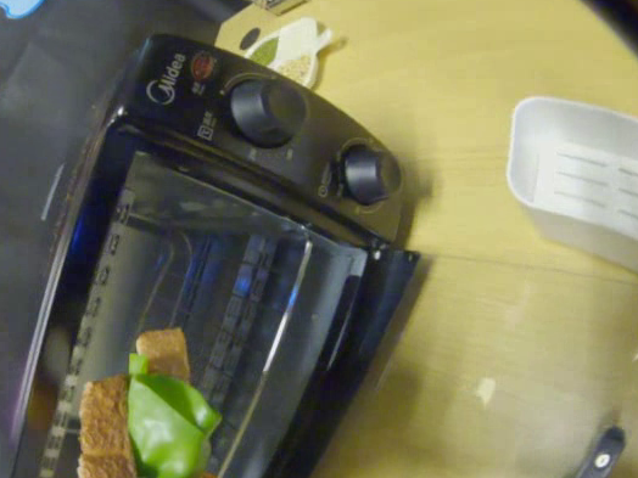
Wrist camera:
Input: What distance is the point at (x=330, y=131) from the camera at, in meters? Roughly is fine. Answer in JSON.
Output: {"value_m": 0.20}
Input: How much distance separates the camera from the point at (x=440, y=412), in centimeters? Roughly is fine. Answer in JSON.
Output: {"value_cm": 20}
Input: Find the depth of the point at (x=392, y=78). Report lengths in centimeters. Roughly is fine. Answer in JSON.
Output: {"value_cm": 33}
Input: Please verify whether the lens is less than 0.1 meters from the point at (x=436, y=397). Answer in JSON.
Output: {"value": false}
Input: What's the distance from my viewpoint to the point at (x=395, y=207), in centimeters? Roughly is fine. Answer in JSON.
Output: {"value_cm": 24}
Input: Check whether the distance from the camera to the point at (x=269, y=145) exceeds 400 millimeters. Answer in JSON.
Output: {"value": false}
